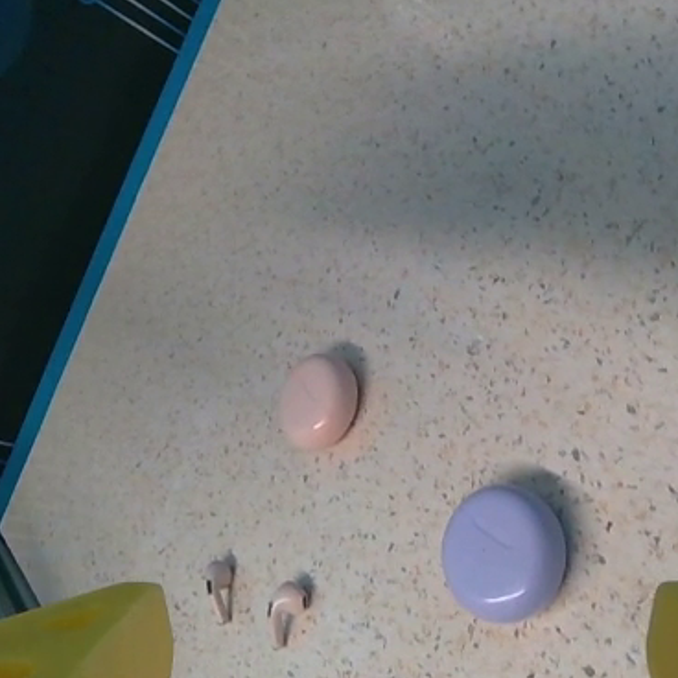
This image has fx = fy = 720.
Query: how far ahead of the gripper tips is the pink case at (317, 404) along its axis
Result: 0.237 m
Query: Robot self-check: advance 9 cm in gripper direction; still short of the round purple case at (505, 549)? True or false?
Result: true
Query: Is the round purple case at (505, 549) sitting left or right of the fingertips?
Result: right
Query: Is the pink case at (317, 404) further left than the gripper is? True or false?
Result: true
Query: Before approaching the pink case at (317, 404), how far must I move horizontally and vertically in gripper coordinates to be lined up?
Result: left: 0.041 m; down: 0.108 m
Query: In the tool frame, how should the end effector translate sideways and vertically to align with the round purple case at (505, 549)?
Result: right: 0.036 m; down: 0.103 m
